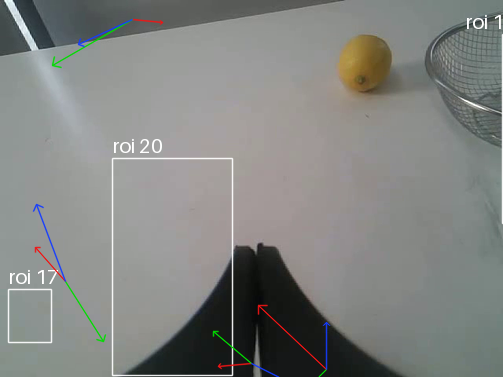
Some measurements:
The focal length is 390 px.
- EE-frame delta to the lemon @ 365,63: Right: 11.6 cm, up: 3.5 cm, forward: 31.4 cm.
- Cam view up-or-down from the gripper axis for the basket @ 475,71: Up.
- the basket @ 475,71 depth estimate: 40.2 cm.
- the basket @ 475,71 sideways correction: Right: 23.0 cm.
